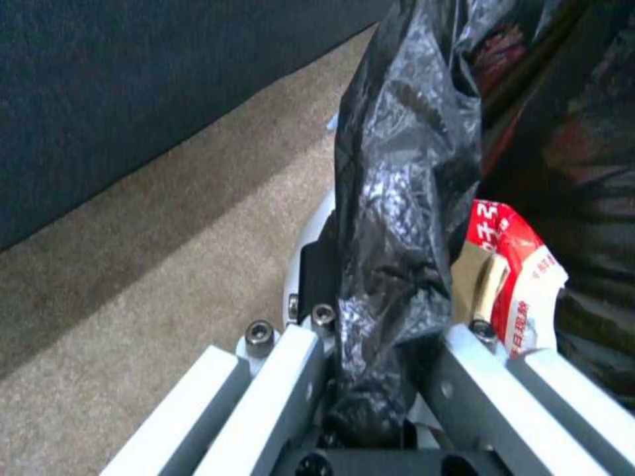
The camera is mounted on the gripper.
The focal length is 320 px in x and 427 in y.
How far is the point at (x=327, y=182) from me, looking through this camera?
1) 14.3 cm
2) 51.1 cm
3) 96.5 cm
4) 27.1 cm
2
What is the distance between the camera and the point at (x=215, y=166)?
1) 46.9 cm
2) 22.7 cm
1
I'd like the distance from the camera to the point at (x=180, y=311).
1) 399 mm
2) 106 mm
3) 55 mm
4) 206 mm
1
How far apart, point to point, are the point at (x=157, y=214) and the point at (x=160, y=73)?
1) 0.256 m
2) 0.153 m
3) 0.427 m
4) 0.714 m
1
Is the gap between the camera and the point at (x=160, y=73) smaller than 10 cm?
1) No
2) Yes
1
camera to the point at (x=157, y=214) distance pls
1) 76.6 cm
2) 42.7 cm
2
